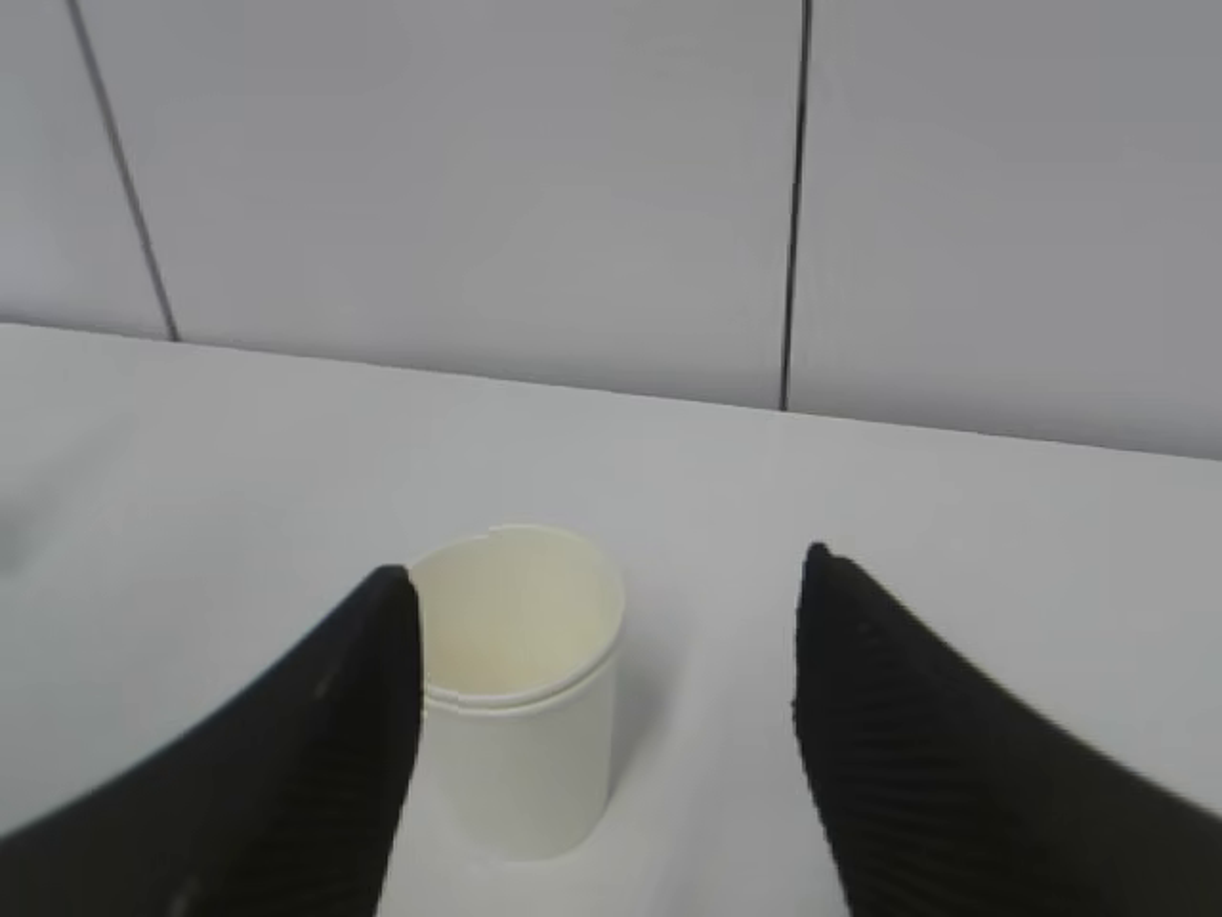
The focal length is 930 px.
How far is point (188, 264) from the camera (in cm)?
60.1
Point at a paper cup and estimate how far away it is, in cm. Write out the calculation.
Location: (520, 600)
Edges: (512, 525), (542, 856)
Apparent span = √((542 - 512)² + (856 - 525)²) = 332 px
Real span ≈ 10.5 cm
Distance from the camera = focal length · real span / apparent span = 930 · 10.5 / 332 = 29.4 cm
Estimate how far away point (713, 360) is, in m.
0.537
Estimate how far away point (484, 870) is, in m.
0.302
